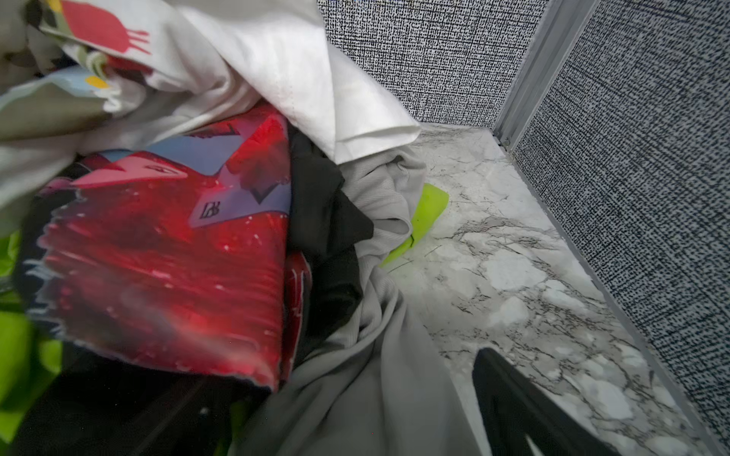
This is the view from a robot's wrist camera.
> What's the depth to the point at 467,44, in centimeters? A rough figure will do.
Estimated at 38 cm.
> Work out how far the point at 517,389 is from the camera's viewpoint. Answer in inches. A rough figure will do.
Close to 3 in.
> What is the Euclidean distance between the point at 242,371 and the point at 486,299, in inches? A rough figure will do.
Close to 8 in.
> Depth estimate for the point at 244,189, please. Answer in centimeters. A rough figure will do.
About 10 cm.
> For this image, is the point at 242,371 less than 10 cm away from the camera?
Yes
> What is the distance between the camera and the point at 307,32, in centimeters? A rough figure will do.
It's about 11 cm away.
